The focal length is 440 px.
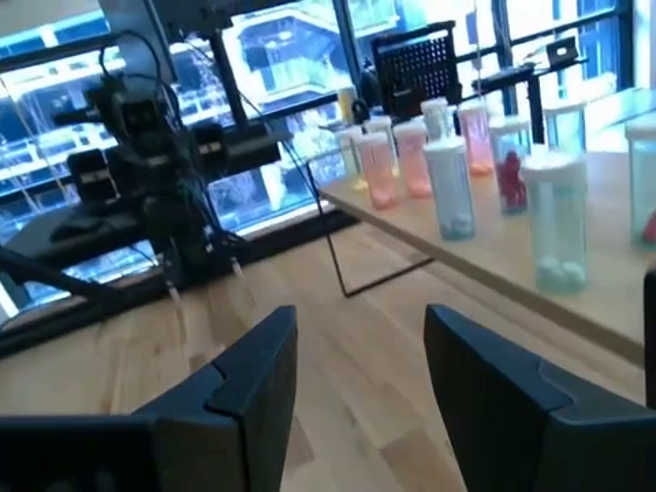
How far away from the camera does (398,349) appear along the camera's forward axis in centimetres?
44.1

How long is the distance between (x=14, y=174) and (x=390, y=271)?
3.738m

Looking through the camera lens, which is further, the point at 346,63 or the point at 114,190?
the point at 346,63

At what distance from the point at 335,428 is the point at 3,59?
13.060ft

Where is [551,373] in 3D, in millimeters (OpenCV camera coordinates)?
(35, 20, 70)

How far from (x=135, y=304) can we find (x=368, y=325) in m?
0.411

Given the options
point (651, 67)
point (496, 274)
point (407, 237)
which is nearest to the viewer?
point (496, 274)

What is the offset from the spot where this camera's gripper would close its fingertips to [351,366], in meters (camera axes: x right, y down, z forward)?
(0.013, 0.100, 0.325)

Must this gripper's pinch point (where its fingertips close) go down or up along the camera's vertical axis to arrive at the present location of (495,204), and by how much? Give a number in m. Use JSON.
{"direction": "up", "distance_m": 0.049}

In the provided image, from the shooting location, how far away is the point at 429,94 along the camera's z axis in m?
2.425

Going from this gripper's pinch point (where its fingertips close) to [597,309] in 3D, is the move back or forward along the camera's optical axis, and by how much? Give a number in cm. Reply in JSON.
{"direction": "forward", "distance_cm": 7.9}

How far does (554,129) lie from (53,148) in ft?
12.832

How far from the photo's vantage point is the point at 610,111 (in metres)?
4.126

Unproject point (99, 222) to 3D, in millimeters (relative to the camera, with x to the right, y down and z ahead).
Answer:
(-527, -55, 1010)

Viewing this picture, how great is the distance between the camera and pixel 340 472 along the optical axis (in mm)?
324

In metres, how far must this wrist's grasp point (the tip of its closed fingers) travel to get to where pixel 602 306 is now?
0.134

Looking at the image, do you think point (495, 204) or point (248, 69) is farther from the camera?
point (248, 69)

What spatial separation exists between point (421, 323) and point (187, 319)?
0.334m

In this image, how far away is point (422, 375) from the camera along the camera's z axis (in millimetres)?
397

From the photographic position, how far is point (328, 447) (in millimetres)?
348

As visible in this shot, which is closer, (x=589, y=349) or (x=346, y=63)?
(x=589, y=349)

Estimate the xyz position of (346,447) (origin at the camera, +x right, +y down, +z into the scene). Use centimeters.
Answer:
(1.4, 15.7, 34.4)

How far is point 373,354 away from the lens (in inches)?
17.37

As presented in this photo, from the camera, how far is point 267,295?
2.056 ft

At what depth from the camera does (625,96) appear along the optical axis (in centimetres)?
449.9

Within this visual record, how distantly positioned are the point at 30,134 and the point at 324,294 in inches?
143.80

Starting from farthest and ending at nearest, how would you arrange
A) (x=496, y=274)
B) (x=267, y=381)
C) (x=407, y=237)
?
(x=407, y=237)
(x=496, y=274)
(x=267, y=381)
